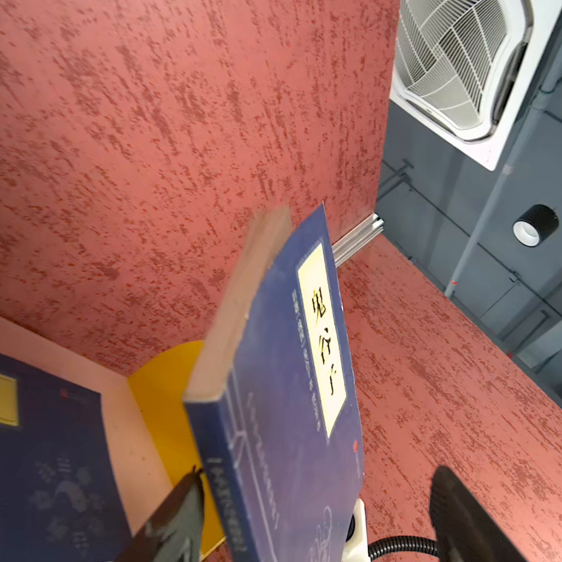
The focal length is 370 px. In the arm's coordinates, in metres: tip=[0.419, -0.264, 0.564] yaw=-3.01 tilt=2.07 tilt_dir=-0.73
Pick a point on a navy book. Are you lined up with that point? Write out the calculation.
Navy book: pixel (268, 397)
Spot straight below the gripper: (260, 544)
Error right in the image: about -0.024 m, ignoring height (the point only appears right of the landing spot because of the viewpoint)
Error up in the image: about -0.002 m
Image right, in the arm's axes = (cos(yaw), sin(yaw)) = (cos(-3.01), sin(-3.01)) = (-0.991, -0.131)
Image up, in the arm's axes = (-sin(yaw), cos(yaw)) = (0.131, -0.991)
Move = error right * image right + error up * image up = -0.024 * (-0.991, -0.131) + (-0.002) * (0.131, -0.991) = (0.024, 0.005) m
Target = tip + move = (0.419, -0.264) + (0.024, 0.005) = (0.443, -0.259) m
Distance to move = sqrt(0.024^2 + 0.005^2) = 0.025 m
Lined up (within 0.02 m)? 0.025 >= 0.02, so no
